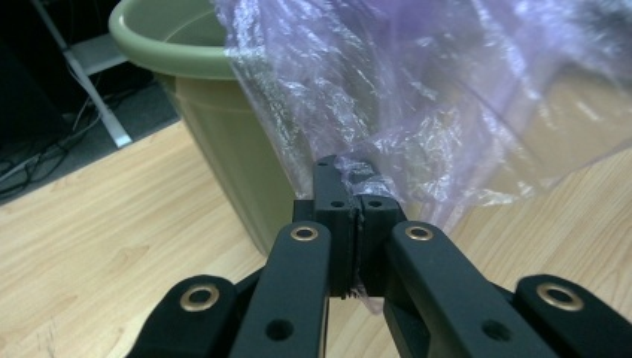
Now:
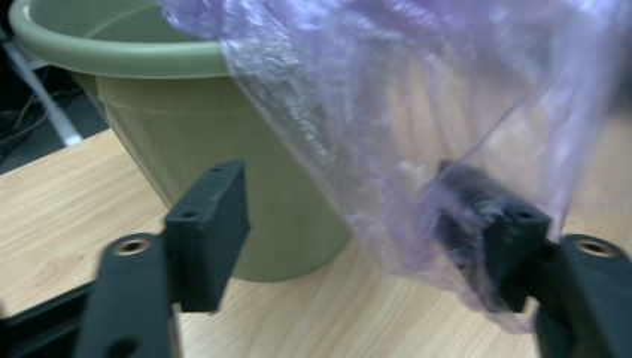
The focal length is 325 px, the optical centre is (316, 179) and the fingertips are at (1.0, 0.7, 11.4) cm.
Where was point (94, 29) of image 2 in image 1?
[171, 33]
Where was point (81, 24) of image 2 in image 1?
[161, 29]
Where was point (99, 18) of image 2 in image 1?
[173, 24]
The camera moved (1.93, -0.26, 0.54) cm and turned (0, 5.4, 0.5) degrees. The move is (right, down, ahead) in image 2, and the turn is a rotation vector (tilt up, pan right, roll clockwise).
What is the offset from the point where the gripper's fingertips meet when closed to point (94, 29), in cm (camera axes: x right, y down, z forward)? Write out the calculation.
Match in image 1: (171, 33)
Lens distortion: small
With the camera's turn undone = (171, 33) rotated by (0, -5.4, -0.5) degrees = (131, 27)
Shift in x = 131 - 94 = 37 px
Pixels from centre = 131 - 316 = -185 px
Depth = (focal length * move right - pixels from centre * move ahead) / shift = (325 * 1.93 - (-185) * 0.54) / 37 = (627.25 - (-99.9)) / 37 = 727.15 / 37 = 19.7 cm
Right of the camera ≈ -13.6 cm
Down from the camera ≈ -9.2 cm
From the fingertips = (right, down, depth) - fingertips = (-13.6, -9.2, 19.7) - (1.0, 0.7, 11.4) = (-14.6, -9.9, 8.3) cm
Between the fingers? no
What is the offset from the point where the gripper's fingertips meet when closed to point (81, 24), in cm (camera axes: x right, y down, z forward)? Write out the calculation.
Match in image 1: (161, 29)
Lens distortion: small
With the camera's turn undone = (161, 29) rotated by (0, -5.4, -0.5) degrees = (120, 23)
Shift in x = 120 - 81 = 39 px
Pixels from centre = 120 - 316 = -196 px
Depth = (focal length * move right - pixels from centre * move ahead) / shift = (325 * 1.93 - (-196) * 0.54) / 39 = (627.25 - (-105.84)) / 39 = 733.09 / 39 = 18.8 cm
Right of the camera ≈ -13.8 cm
Down from the camera ≈ -9.1 cm
From the fingertips = (right, down, depth) - fingertips = (-13.8, -9.1, 18.8) - (1.0, 0.7, 11.4) = (-14.8, -9.8, 7.4) cm
Between the fingers? no
